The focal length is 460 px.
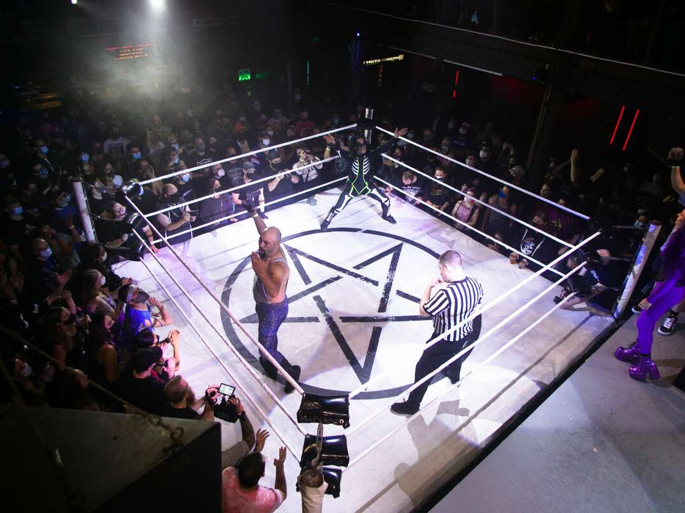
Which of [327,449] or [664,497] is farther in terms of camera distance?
[664,497]

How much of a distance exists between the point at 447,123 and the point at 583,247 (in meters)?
4.82

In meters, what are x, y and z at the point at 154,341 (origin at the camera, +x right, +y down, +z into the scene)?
(-1.56, 0.71, 3.80)

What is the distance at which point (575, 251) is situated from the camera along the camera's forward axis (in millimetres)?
4806

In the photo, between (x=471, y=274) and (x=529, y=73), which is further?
(x=529, y=73)

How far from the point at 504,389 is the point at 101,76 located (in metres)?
12.0

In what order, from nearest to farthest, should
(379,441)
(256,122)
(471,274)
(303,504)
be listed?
(303,504), (379,441), (471,274), (256,122)

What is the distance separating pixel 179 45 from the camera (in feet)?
39.1

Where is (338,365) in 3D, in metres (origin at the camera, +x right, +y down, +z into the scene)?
(-0.04, 1.09, 4.59)

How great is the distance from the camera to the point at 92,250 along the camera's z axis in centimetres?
462

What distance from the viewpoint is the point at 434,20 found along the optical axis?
8.88 meters

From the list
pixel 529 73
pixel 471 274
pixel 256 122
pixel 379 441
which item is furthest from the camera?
pixel 256 122

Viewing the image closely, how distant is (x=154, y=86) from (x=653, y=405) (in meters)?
12.7

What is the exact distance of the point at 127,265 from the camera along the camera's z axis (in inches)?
231

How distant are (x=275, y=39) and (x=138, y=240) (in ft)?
28.6

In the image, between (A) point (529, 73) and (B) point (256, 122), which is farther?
(B) point (256, 122)

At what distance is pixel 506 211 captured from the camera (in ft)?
20.5

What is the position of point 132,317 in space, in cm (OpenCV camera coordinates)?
(-183, 53, 399)

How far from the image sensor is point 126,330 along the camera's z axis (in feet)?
13.1

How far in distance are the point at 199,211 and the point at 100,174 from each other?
160 cm

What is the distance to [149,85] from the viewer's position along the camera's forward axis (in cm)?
1222

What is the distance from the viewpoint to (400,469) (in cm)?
362

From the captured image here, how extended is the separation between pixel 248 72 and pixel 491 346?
10.9m
